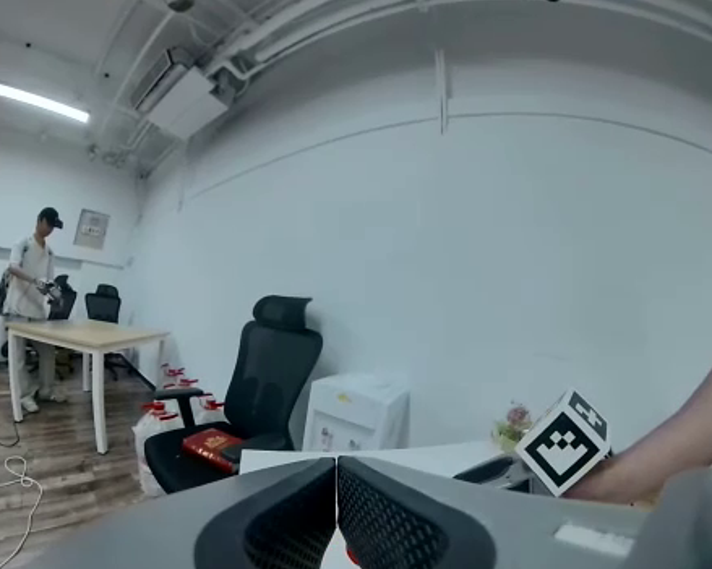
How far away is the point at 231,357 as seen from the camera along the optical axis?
1.484 m

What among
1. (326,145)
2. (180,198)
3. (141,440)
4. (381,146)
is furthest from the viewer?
(180,198)

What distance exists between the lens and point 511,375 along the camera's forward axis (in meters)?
0.804

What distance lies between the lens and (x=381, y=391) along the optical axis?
791 mm

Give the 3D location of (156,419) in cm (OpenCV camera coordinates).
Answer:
(-99.0, 62.7, 86.6)

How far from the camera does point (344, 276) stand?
1.215 m

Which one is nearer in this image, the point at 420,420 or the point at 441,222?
the point at 420,420

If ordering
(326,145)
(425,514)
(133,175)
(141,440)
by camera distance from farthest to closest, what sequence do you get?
(133,175), (326,145), (141,440), (425,514)

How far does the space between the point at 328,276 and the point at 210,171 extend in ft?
6.410

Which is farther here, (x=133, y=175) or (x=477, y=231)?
(x=133, y=175)

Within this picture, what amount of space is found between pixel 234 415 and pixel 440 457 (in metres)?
0.999

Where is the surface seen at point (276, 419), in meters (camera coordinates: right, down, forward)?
(-0.341, 0.571, 0.911)

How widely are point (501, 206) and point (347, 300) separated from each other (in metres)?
0.796

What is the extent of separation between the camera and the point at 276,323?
1.130 metres

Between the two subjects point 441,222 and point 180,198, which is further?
point 180,198

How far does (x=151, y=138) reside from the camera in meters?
2.511

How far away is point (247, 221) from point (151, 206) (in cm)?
259.4

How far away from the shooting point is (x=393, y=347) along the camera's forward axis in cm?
102.9

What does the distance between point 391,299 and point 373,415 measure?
0.525 metres

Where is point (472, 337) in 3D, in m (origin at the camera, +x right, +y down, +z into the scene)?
(0.458, 0.196, 0.899)

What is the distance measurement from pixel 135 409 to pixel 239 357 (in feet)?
5.435

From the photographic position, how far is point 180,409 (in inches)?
34.95

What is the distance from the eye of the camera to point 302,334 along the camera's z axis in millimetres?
1051
